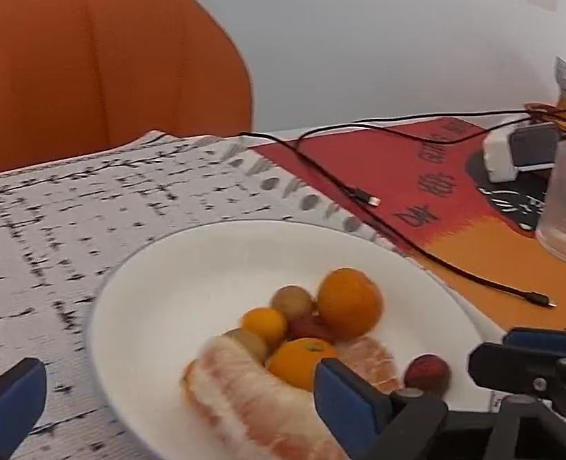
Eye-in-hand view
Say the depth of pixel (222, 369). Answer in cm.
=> roughly 21.8 centimetres
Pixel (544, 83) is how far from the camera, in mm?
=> roughly 735 millimetres
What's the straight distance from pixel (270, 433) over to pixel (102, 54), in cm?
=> roughly 68.8 centimetres
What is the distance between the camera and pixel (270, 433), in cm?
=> roughly 20.4 centimetres
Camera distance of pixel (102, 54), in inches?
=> roughly 28.6 inches
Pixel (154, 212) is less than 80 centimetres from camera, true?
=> yes
